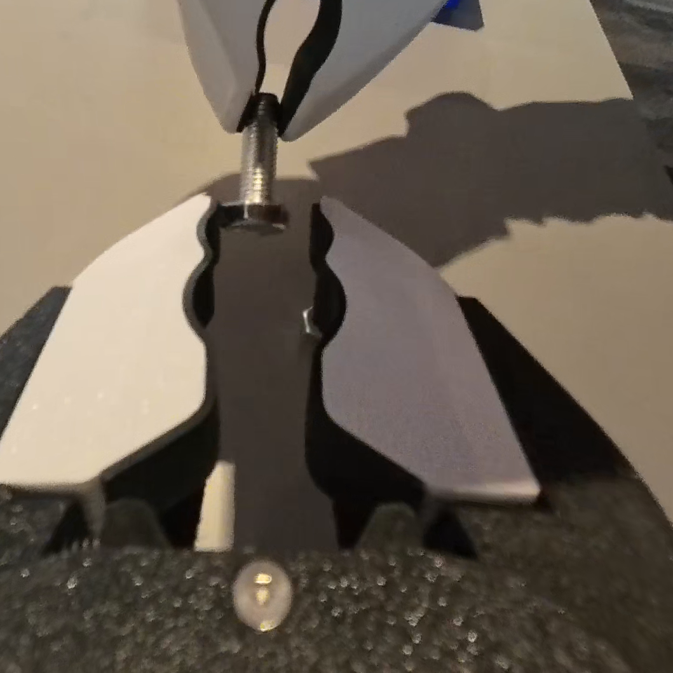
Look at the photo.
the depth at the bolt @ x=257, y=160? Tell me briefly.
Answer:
Along the camera's viewing axis, the bolt @ x=257, y=160 is 4.9in out.
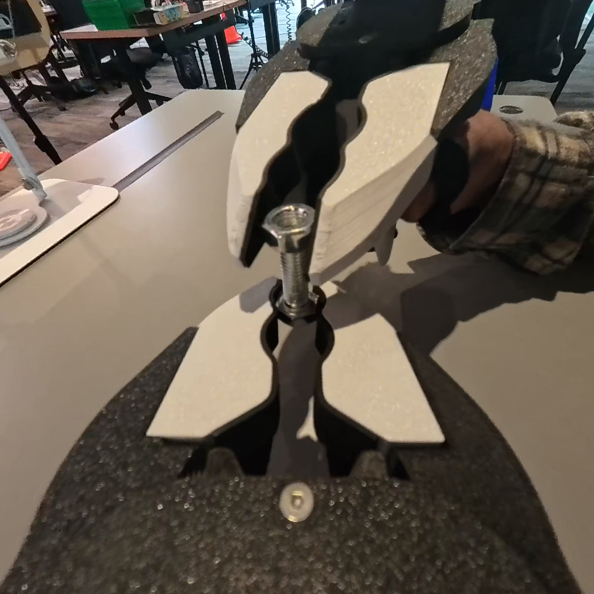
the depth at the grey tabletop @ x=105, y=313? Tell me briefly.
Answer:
Along the camera's viewing axis, the grey tabletop @ x=105, y=313 is 10.4in out.
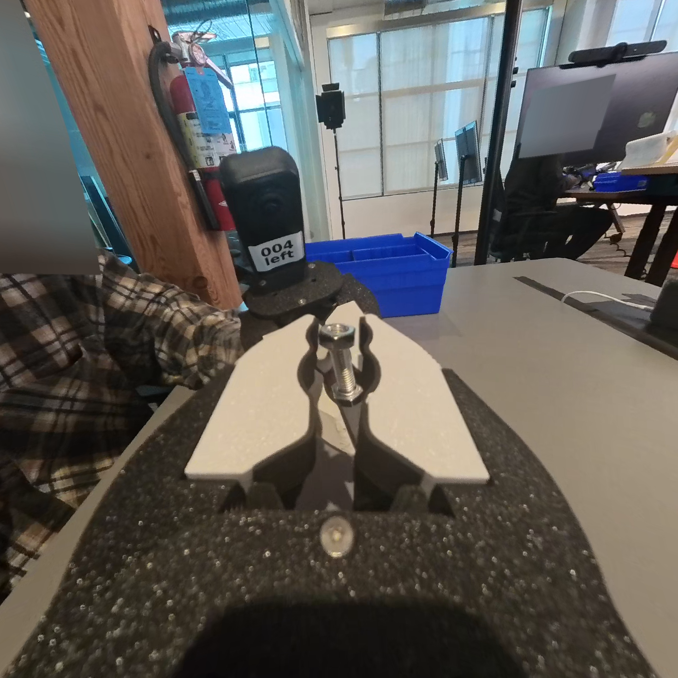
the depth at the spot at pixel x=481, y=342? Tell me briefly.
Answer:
Along the camera's viewing axis, the spot at pixel x=481, y=342 is 15.1in out.
